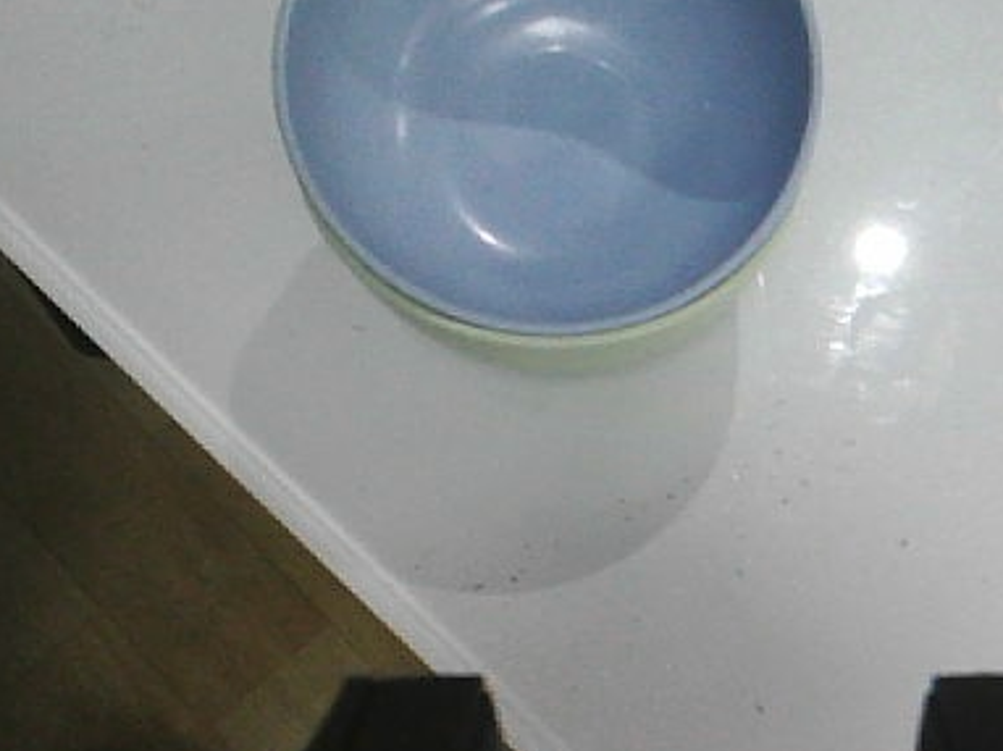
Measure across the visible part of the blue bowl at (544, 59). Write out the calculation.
Actual span ≈ 13.2 cm
Edges: (277, 80), (815, 80)
Span in the image = 815 - 277 = 538 px
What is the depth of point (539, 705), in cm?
33.2
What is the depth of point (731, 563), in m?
0.349
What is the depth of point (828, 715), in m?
0.335
